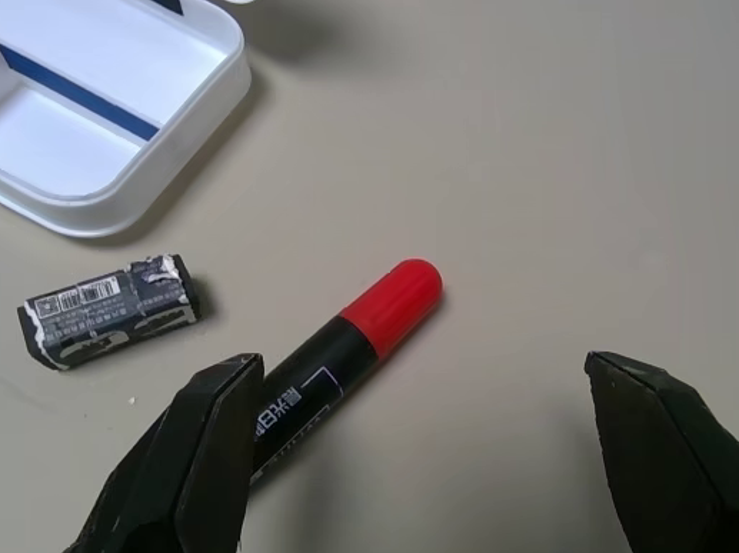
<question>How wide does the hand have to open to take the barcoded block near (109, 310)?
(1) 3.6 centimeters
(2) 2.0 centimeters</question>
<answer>(2)</answer>
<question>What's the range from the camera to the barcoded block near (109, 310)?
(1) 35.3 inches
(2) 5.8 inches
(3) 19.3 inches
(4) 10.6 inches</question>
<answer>(2)</answer>
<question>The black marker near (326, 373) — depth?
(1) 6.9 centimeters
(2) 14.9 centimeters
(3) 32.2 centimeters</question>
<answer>(2)</answer>
